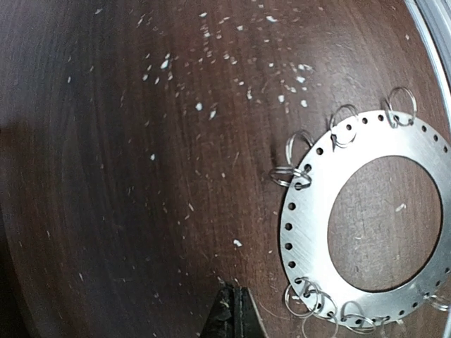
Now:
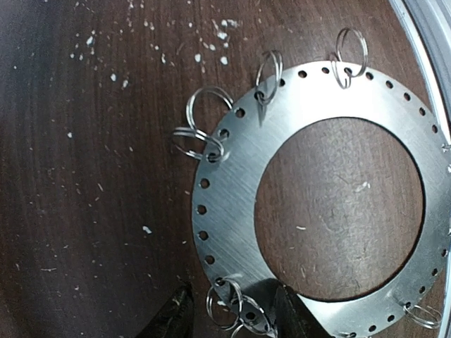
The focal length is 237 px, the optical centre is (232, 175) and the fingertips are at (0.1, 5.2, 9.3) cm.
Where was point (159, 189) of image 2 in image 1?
[251, 210]
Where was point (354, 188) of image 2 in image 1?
[395, 208]
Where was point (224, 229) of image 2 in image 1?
[305, 240]
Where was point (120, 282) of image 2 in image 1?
[206, 287]
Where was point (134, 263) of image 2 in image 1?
[223, 270]
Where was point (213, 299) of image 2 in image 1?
[290, 295]
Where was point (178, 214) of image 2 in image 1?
[267, 230]
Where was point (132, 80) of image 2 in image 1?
[219, 112]
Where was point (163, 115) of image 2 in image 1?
[254, 148]
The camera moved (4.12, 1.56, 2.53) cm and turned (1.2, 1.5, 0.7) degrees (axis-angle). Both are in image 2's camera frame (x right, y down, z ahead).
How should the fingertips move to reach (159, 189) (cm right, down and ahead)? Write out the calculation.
Match in image 1: (251, 210)
Lens distortion: small
Corrected for the turn = (251, 210) rotated by (-1.2, -1.5, -0.7) degrees = (245, 215)
Shift in x = 245 - 159 = 86 px
Pixels from centre = 245 - 232 = 13 px
Depth = (focal length * move right - pixels from centre * move ahead) / shift = (237 * 4.12 - 13 * 2.53) / 86 = (976.44 - 32.89) / 86 = 943.55 / 86 = 11.0 cm
Right of the camera = (x - centre x) * depth / focal length = (159 - 232) * 11.0 / 237 = -3.4 cm
Down from the camera = (y - centre y) * depth / focal length = (189 - 175) * 11.0 / 237 = 0.6 cm
Offset = (right, down, depth) - fingertips = (-3.4, 0.6, 11.0) - (0.1, 5.2, 9.3) = (-3.5, -4.6, 1.7) cm
Would the fingertips close on that exact spot? no
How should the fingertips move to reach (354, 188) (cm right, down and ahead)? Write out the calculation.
Match in image 1: (395, 208)
Lens distortion: too large to triangulate
Depth ≈ 9.6 cm
Right of the camera ≈ 5.4 cm
Down from the camera ≈ 0.6 cm
Offset = (right, down, depth) - fingertips = (5.4, 0.6, 9.6) - (0.1, 5.2, 9.3) = (5.3, -4.6, 0.3) cm
Would the fingertips close on that exact spot? no
